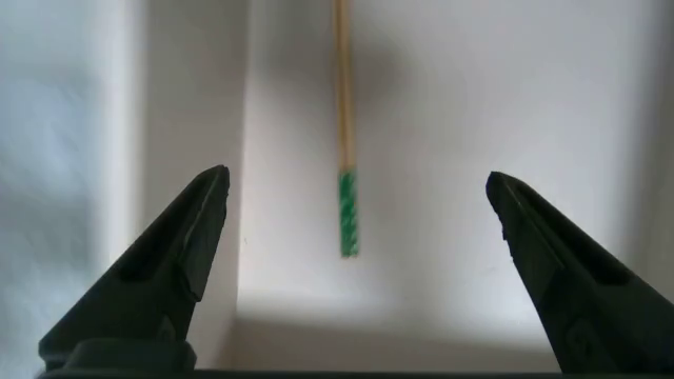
- Is it the case that the surface at (x=236, y=328) is closer to the camera than the surface at (x=648, y=154)? True or false?
= false
- If I'm looking through this camera, how far away is the surface at (x=640, y=225), in millimeters?
= 259
- Please report the distance between the lens and the surface at (x=658, y=242). I need it in millimeters.
= 244
- Estimate the camera's range to the surface at (x=672, y=148). I need it in millimeters.
= 242
- Next, the distance between the surface at (x=640, y=225) and the surface at (x=261, y=302). I need it in millimeters.
= 311
- Where along the depth axis is the surface at (x=261, y=302), counting from the camera, in millimeters?
= 307
